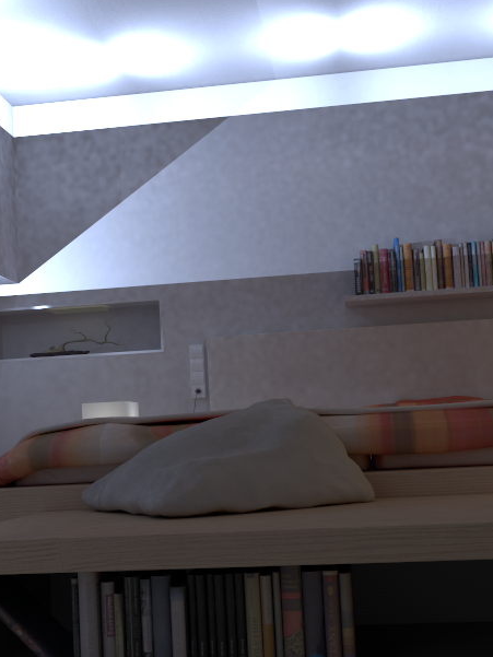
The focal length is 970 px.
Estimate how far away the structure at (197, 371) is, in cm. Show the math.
Edge pixels: (196, 344), (198, 398)
Real span ≈ 29.5 cm
Span in pixels = sqrt((198 - 196)^2 + (398 - 344)^2) = 54 px
Depth = focal length * real span / span in pixels = 970 * 29.5 / 54 = 529.9 cm
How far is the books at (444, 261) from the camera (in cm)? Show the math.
Edge pixels: (439, 240), (447, 288)
Real span ≈ 24.6 cm
Span in pixels = sqrt((447 - 439)^2 + (288 - 240)^2) = 49 px
Depth = focal length * real span / span in pixels = 970 * 24.6 / 49 = 487.0 cm
